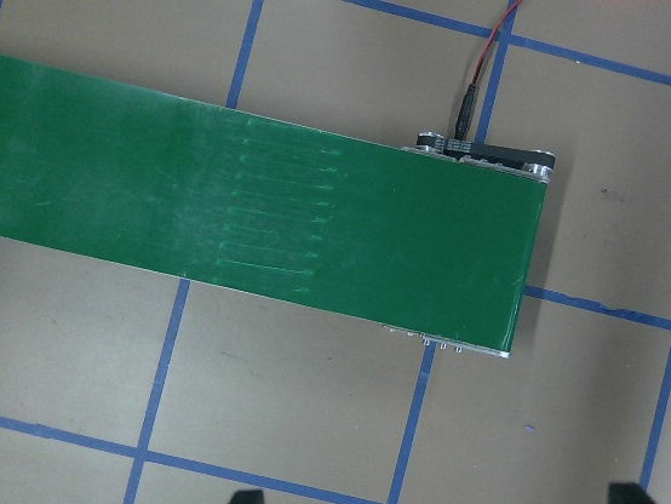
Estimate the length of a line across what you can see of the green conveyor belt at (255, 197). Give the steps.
Physical size: about 14.4 cm
Endpoints: (235, 287), (274, 120)
Size in the image = sqrt((274 - 235)^2 + (287 - 120)^2) = 171 px
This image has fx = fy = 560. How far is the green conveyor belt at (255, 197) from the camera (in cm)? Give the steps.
Depth = focal length * physical size / size in the image = 560 * 14.4 / 171 = 47.2 cm
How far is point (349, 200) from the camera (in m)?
0.470
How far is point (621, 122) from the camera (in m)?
0.558
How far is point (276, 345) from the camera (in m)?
0.538
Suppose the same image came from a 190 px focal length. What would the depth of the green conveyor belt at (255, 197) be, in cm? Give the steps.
Depth = focal length * physical size / size in the image = 190 * 14.4 / 171 = 16.0 cm
